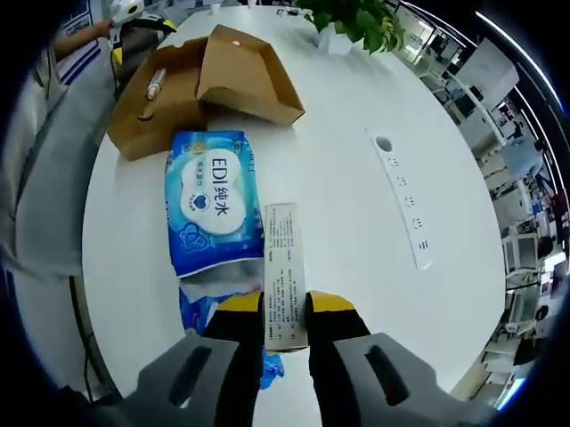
spatial distance point (391,346) to the round white table at pixel (355,160): 11.6 inches
spatial distance point (423,265) to point (179,109): 17.5 inches
spatial distance point (303,356) to point (150,259): 9.3 inches
spatial distance point (303,292) to point (440,193): 16.0 inches
